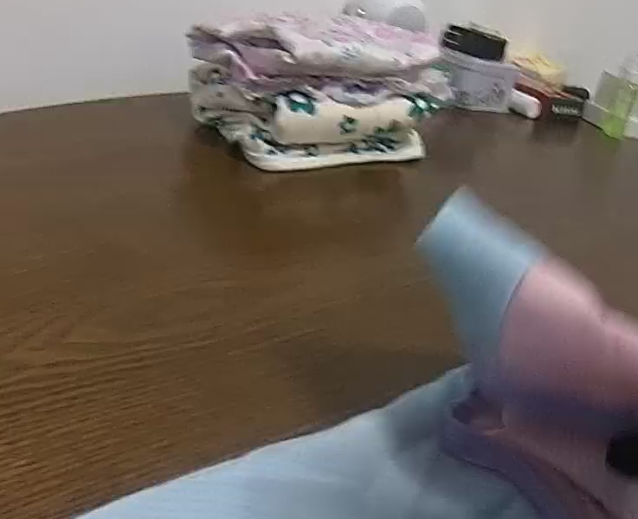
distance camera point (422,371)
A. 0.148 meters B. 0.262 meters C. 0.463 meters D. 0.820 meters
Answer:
B
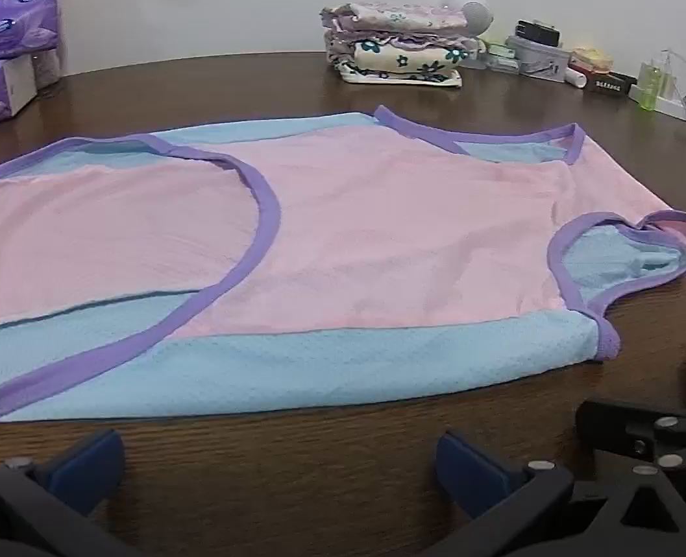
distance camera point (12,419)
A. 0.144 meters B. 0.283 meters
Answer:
A
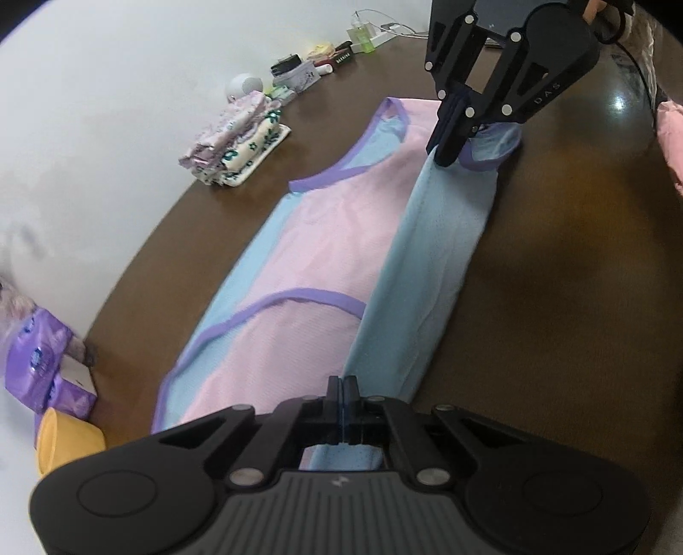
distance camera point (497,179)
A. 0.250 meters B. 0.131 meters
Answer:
A
